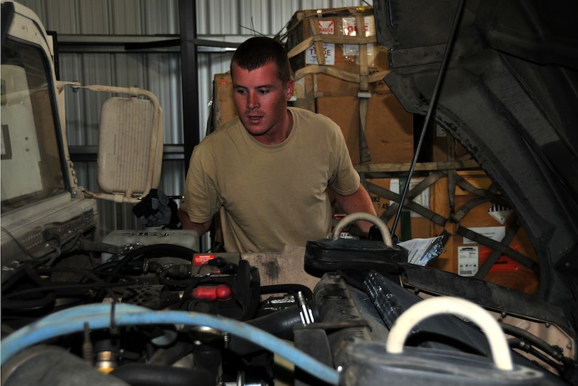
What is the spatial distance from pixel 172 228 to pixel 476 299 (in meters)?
1.39

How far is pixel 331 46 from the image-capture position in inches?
170

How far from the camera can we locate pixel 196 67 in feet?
17.9

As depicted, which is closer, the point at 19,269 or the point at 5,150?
the point at 19,269

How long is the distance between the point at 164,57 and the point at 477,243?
12.9 ft

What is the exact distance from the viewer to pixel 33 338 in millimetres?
805

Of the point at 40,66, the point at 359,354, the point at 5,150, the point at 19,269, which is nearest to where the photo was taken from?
the point at 359,354

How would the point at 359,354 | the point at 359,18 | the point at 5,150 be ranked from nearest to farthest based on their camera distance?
1. the point at 359,354
2. the point at 5,150
3. the point at 359,18

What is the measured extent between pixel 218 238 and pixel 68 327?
138 inches

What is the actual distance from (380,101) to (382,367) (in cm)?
381

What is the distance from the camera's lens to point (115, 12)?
570 cm

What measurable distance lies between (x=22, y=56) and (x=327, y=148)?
1496mm

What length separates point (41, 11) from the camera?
5625mm

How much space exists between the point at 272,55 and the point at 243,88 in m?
0.22

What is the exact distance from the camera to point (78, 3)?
5.67 m

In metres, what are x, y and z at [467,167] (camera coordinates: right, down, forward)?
(1.52, -0.22, 4.32)

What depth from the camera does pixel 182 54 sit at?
17.6 feet

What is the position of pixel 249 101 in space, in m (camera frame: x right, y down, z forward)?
(-0.19, -0.43, 2.40)

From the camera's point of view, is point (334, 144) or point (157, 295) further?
point (334, 144)

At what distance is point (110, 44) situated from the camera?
18.8 ft

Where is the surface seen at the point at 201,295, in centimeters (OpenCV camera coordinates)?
(-22, 26, 128)

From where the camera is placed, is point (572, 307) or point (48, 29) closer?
point (572, 307)

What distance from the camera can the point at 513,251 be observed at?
4.28 m
